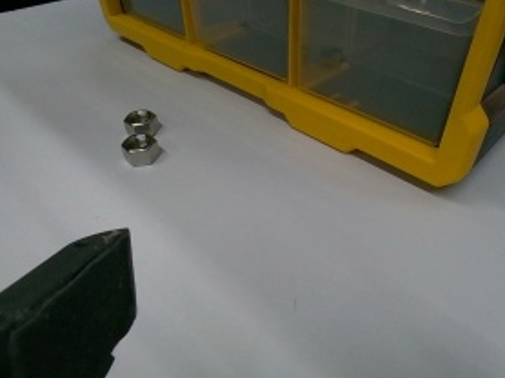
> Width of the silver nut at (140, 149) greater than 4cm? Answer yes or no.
no
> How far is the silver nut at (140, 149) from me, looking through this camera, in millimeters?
Approximately 254mm.
